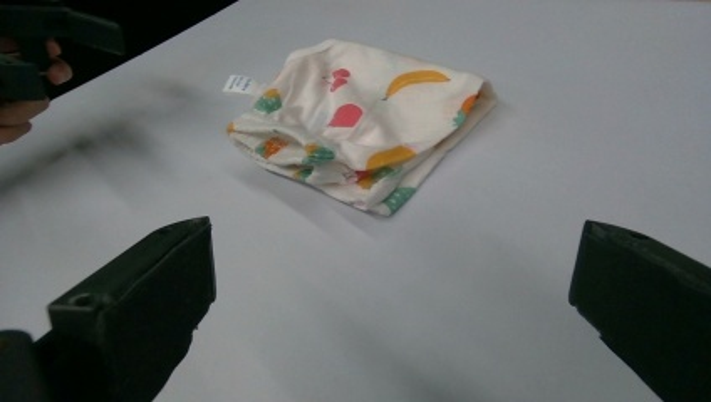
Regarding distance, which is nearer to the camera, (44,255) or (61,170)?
(44,255)

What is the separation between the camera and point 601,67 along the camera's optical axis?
246 mm

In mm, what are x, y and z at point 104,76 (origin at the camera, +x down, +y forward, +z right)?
(-165, 479, -332)

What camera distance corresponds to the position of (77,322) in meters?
0.053

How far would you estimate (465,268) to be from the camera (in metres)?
0.169

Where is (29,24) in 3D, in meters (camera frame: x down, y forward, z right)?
(-0.132, 0.271, -0.243)

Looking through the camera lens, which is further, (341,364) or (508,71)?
(508,71)

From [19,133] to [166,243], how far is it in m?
0.341

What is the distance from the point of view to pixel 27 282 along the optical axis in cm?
24.0

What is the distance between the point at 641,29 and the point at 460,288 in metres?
0.253

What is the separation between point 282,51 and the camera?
395mm

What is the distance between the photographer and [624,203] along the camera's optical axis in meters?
0.172

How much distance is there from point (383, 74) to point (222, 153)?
13.7cm

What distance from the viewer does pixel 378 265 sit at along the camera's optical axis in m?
0.181

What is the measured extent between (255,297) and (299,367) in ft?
0.149

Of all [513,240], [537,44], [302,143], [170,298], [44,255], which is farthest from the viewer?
[537,44]

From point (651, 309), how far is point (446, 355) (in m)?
0.092

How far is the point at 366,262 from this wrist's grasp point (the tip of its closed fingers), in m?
0.076

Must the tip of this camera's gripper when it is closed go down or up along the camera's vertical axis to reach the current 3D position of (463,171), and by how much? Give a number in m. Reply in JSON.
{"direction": "up", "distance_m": 0.023}

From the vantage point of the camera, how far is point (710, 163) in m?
0.176

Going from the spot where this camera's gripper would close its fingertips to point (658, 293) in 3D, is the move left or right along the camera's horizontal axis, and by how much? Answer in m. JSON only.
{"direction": "right", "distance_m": 0.045}

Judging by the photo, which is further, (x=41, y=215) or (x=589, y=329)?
(x=41, y=215)

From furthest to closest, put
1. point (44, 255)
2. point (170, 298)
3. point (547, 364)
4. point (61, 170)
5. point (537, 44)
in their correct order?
point (61, 170) → point (537, 44) → point (44, 255) → point (547, 364) → point (170, 298)

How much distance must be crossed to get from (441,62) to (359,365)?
0.804 ft

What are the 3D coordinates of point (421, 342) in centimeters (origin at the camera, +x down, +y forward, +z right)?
(5.9, 15.1, 2.8)

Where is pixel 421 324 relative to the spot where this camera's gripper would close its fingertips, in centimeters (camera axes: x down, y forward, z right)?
(4.7, 4.4, 2.0)

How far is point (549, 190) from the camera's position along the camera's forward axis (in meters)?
0.187
